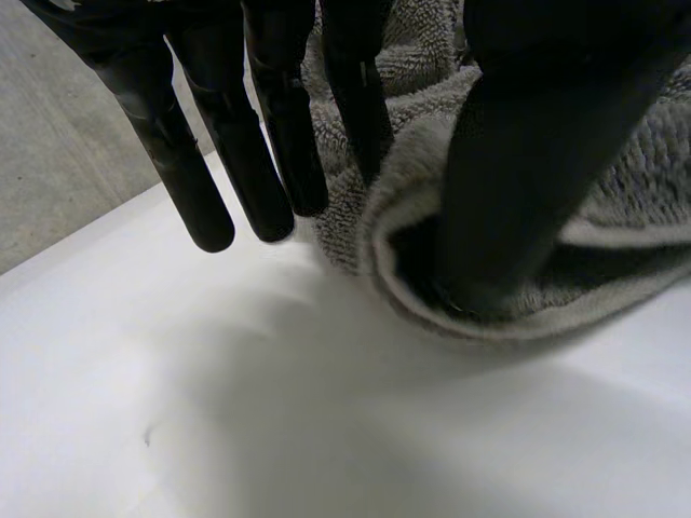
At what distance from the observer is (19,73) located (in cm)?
51.6

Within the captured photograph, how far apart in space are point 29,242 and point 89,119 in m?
0.18

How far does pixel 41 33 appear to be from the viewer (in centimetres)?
52.4

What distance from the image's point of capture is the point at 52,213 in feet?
1.82

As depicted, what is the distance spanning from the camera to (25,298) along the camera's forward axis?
0.46 meters

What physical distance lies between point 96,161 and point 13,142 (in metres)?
0.09

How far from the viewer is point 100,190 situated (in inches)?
23.18

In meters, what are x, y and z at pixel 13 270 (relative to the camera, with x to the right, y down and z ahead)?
(-0.416, 0.010, 0.525)

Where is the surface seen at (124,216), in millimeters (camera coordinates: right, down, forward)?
(-297, -62, 565)

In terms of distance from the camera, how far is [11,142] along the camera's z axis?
51.7 cm

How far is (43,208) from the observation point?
1.793ft

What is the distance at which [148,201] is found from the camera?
23.03 inches

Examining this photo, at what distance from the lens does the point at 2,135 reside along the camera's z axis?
51.1cm

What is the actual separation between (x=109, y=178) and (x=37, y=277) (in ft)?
0.57

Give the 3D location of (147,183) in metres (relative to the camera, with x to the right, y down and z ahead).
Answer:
(-0.297, -0.117, 0.628)

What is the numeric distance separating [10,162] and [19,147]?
0.87 inches
